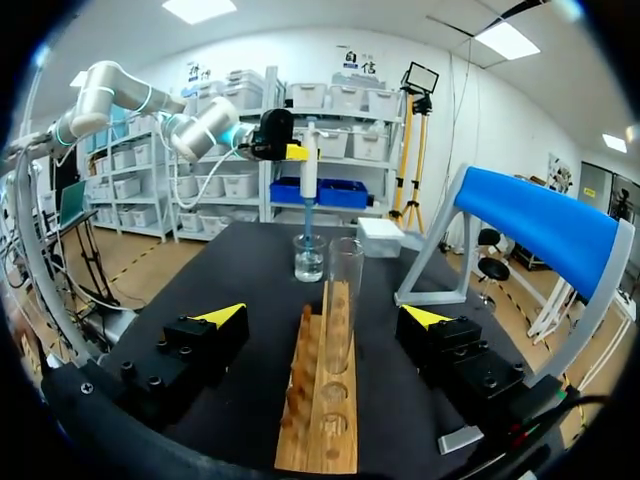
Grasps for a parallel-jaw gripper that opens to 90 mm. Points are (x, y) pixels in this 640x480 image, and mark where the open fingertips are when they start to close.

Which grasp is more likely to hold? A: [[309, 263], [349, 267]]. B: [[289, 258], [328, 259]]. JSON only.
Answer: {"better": "B", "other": "finger_hits_object"}

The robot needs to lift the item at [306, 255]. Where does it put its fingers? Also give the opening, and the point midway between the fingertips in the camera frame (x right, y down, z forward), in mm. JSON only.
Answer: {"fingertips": [[289, 260], [329, 260]], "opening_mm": 79, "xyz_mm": [-29, 53, 408]}

